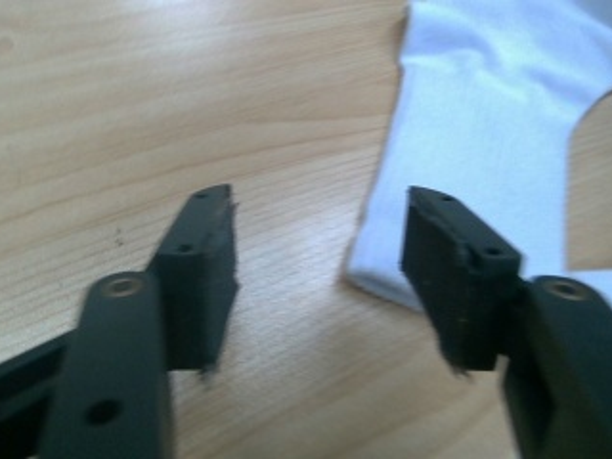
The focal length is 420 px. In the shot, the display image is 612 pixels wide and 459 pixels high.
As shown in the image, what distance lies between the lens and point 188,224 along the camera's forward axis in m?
0.085

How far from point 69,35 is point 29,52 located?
0.016 meters

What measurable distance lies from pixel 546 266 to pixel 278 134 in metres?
0.106

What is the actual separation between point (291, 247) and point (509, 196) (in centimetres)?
8.6

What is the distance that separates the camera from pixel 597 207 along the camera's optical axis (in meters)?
0.164

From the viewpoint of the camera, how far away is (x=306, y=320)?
127 millimetres

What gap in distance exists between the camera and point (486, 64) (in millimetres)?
186

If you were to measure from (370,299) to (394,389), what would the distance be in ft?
0.090

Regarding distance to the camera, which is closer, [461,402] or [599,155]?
[461,402]

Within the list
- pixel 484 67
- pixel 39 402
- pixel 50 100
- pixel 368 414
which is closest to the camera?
pixel 39 402

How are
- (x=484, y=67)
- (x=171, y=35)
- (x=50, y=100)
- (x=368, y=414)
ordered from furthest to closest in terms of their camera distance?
1. (x=484, y=67)
2. (x=171, y=35)
3. (x=50, y=100)
4. (x=368, y=414)

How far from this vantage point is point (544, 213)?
15.7cm

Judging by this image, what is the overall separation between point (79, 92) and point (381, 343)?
0.135 metres

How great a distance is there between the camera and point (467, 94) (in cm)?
17.6

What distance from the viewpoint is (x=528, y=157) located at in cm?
16.7

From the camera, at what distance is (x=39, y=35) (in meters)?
0.151

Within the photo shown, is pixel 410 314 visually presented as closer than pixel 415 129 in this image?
Yes

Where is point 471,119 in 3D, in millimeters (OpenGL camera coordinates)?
(67, 45, -171)

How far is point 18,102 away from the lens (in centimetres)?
13.8

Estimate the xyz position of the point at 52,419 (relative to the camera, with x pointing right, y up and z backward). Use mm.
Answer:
(-30, -22, -47)

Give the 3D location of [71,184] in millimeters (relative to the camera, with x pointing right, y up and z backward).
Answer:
(-76, 14, -130)

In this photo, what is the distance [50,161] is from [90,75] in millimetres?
38

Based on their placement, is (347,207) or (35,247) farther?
(347,207)
